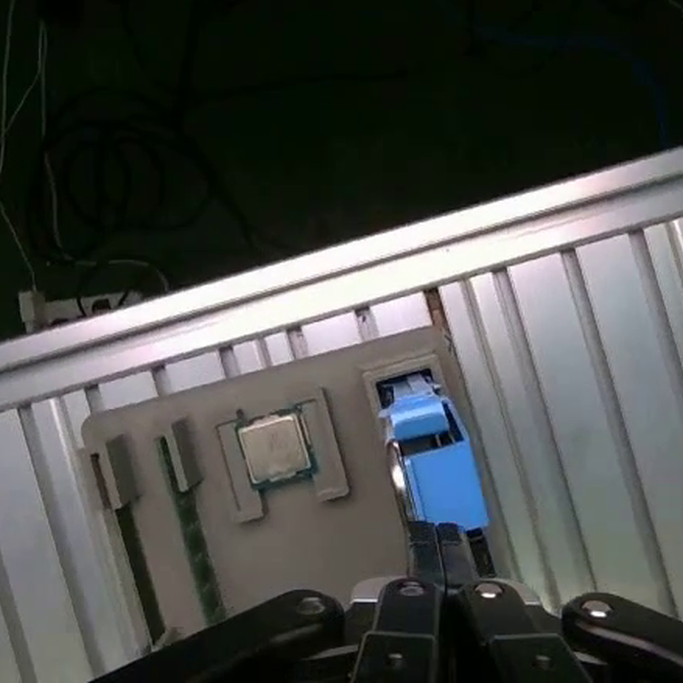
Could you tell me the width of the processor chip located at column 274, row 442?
3.3 centimeters
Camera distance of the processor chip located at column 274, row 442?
32.5 centimeters
